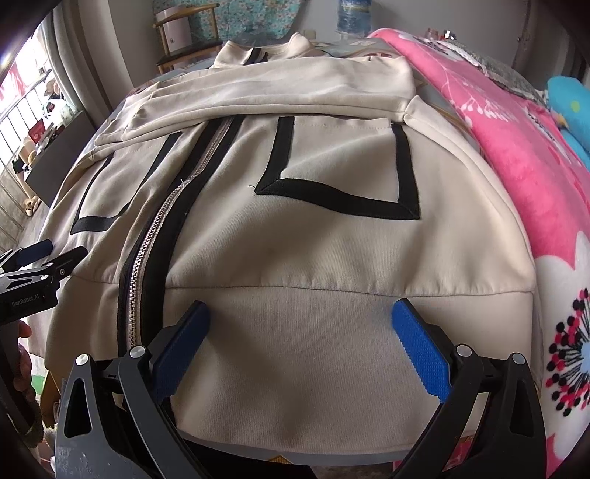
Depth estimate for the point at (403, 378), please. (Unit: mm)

About 91 millimeters

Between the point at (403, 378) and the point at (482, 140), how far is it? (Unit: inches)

About 12.1 inches

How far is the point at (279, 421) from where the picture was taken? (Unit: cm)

About 8.5 centimeters

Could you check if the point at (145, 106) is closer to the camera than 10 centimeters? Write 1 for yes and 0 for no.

0

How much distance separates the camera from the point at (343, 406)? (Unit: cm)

About 8.8 centimeters

